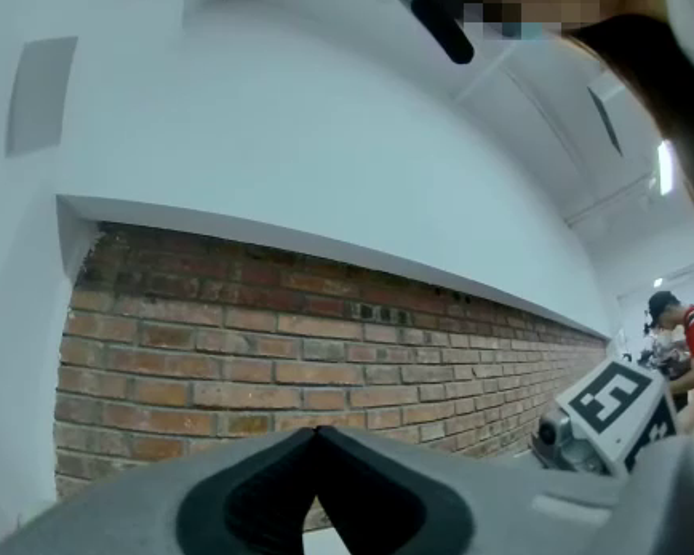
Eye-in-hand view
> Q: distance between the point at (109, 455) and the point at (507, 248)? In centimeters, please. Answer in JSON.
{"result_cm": 150.8}
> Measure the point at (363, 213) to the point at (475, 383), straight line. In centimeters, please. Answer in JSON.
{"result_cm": 74.5}
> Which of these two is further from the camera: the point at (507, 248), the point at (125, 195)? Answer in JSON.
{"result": "point at (507, 248)"}
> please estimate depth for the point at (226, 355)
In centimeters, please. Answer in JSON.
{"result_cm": 46.1}
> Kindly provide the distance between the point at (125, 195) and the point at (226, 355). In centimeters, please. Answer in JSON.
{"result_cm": 38.2}
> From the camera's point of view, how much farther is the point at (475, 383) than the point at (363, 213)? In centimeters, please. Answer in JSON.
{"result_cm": 21.5}
